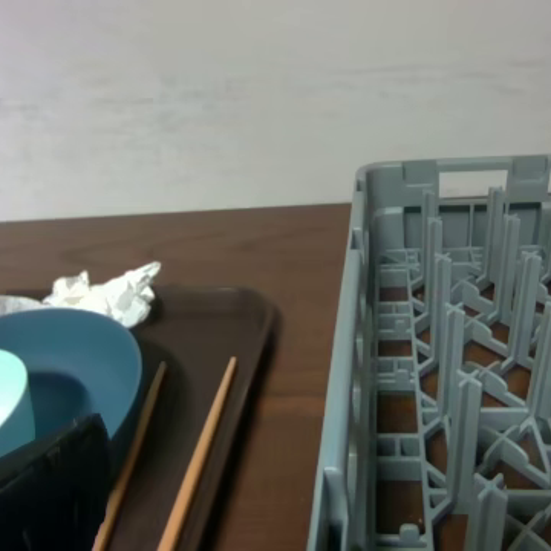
To fix the centring error on the tissue, should the camera be rotated left or right?
left
If the tissue were pushed directly away from the centre of the photo, which way would it move in the image, left or right?
left
